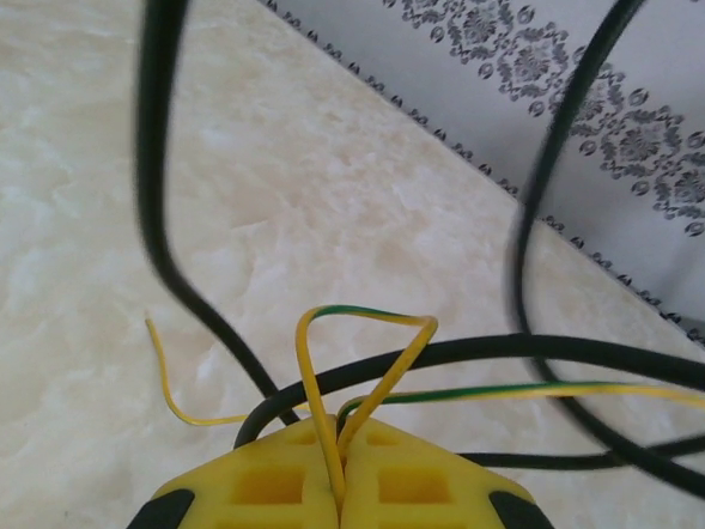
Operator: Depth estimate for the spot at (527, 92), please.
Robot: approx. 44.5 cm
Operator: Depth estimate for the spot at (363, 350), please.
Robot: approx. 23.1 cm
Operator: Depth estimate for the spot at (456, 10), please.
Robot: approx. 44.0 cm
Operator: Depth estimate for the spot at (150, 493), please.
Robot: approx. 15.2 cm
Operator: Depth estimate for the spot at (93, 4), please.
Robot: approx. 31.1 cm
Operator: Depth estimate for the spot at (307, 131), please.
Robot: approx. 33.0 cm
